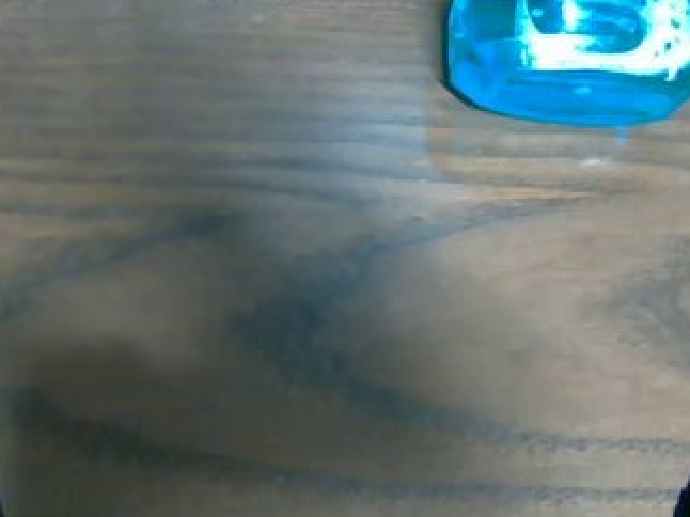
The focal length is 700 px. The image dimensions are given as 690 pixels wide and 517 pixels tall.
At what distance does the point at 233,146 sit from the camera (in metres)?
0.198

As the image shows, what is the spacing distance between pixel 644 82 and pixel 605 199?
0.119 ft

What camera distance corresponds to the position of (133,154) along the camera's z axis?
19.2 centimetres

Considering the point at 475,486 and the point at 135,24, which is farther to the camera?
the point at 135,24

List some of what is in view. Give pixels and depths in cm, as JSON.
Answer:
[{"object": "blue mouthwash bottle", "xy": [579, 1], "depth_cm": 19.0}]

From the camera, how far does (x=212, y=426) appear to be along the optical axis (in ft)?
0.569

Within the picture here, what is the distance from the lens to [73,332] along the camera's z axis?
0.175m

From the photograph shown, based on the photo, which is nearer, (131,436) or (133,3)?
(131,436)

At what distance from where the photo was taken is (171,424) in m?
0.172

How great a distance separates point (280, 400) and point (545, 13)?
0.126 meters

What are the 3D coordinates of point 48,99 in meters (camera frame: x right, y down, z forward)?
(-0.084, -0.045, 0.193)

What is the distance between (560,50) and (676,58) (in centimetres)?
3.3

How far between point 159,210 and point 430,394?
88 millimetres

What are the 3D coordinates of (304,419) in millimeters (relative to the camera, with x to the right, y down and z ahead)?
(-10, 41, 178)

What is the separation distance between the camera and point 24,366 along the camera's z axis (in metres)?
0.170

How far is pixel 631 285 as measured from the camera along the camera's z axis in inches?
8.07

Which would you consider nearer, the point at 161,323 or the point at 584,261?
the point at 161,323

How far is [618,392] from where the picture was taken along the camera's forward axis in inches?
7.64
